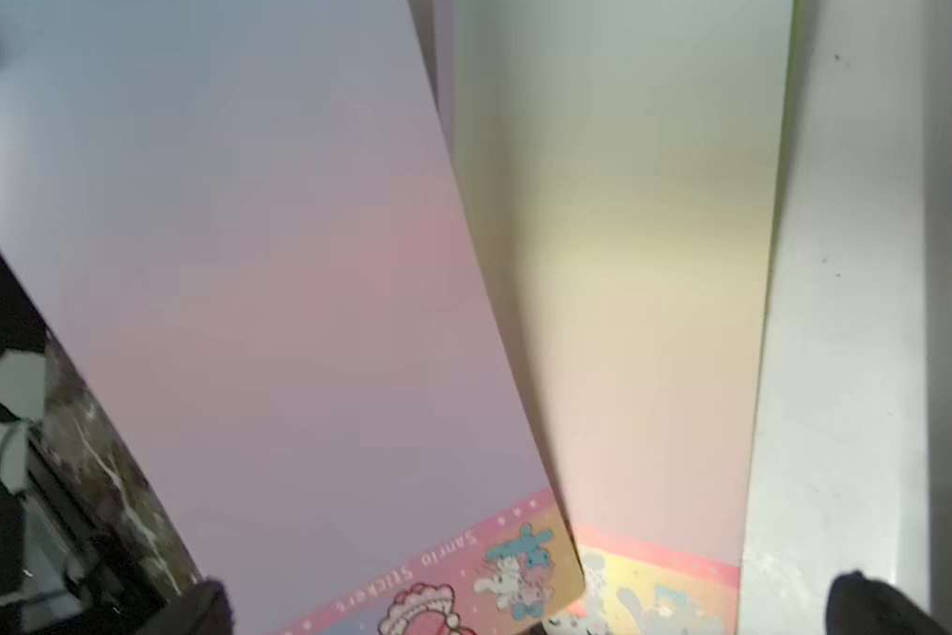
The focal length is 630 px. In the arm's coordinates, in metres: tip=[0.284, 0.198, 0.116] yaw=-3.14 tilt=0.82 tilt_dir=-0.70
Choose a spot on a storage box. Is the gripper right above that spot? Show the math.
Storage box: pixel (870, 154)
Going straight down, the gripper lands at: (772, 452)
Gap right in the picture ≈ 0.025 m
Gap up in the picture ≈ 0.074 m
Picture right, in the arm's axes = (cos(yaw), sin(yaw)) = (cos(-3.14), sin(-3.14)) = (-1.000, -0.002)
Picture up, in the arm's axes = (-sin(yaw), cos(yaw)) = (0.002, -1.000)
Move = gap right · picture right + gap up · picture up = 0.025 · (-1.000, -0.002) + 0.074 · (0.002, -1.000) = (-0.025, -0.074) m
New position = tip + move = (0.284, 0.198) + (-0.025, -0.074) = (0.259, 0.124) m
Length of the move = √((-0.025)² + (-0.074)²) = 0.078 m
Lined up (within 0.02 m)? 0.078 ≥ 0.02, so no
